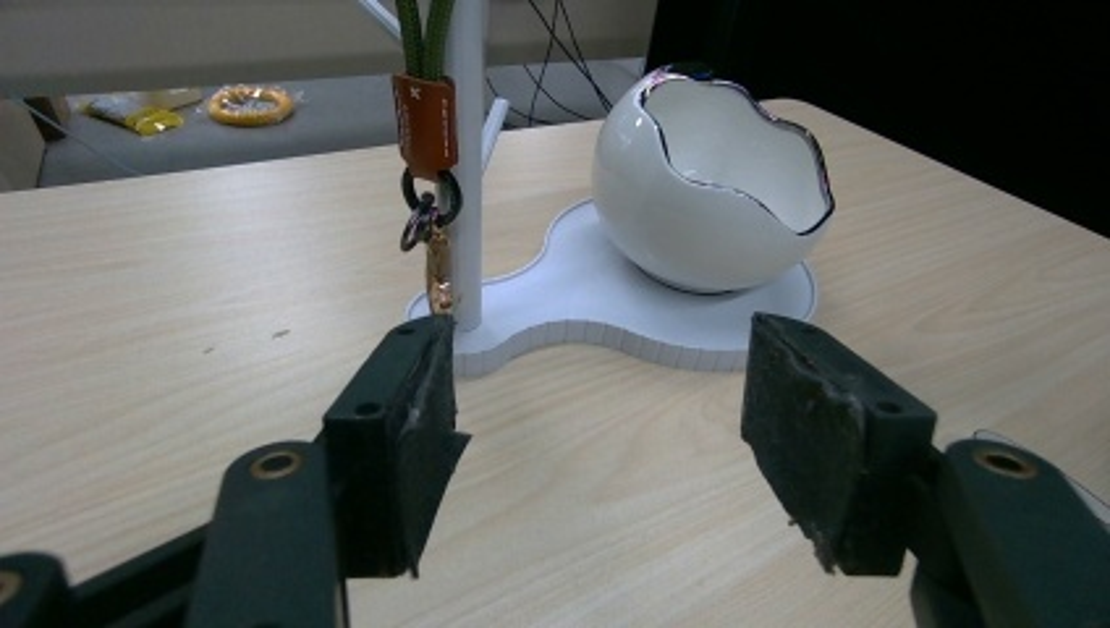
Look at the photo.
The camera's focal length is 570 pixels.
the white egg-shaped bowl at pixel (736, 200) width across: 12 centimeters
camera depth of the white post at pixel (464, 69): 20 centimeters
